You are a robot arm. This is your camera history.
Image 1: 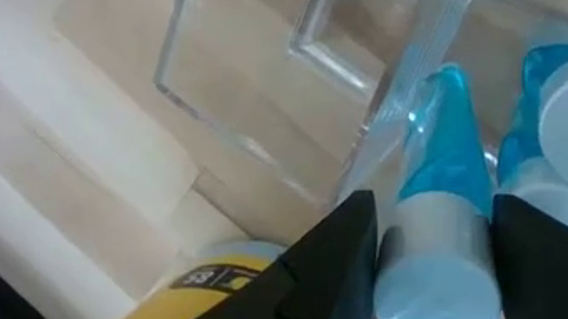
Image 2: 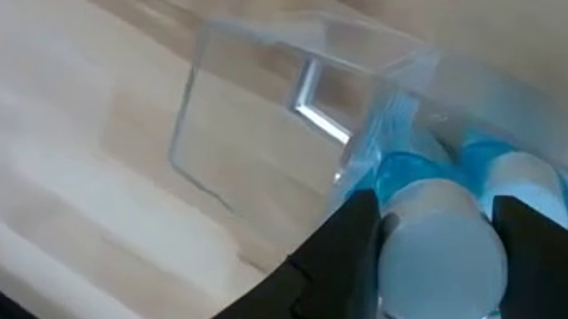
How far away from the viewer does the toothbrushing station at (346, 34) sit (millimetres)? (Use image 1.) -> 187
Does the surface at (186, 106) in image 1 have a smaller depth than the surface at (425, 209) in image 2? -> nope
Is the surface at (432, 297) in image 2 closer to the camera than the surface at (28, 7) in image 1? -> yep
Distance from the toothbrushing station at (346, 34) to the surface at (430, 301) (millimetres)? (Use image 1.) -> 124
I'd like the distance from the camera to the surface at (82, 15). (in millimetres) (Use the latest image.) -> 294
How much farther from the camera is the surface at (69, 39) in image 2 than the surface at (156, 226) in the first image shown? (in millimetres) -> 53
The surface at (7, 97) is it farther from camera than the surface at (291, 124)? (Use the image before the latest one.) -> yep
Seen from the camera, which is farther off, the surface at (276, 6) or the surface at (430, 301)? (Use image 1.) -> surface at (276, 6)
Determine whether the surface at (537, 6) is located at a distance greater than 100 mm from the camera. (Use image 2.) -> yep
